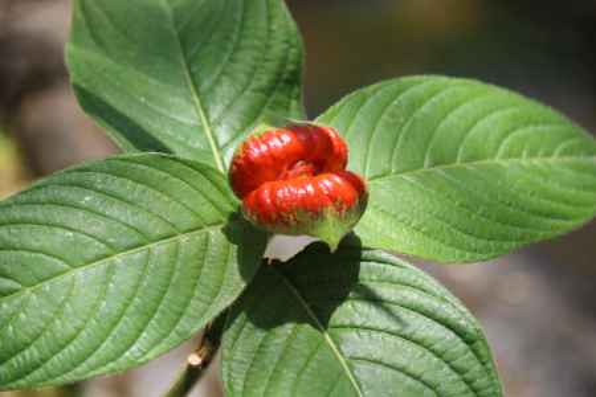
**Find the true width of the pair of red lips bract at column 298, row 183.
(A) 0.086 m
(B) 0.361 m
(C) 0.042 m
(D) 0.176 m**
C

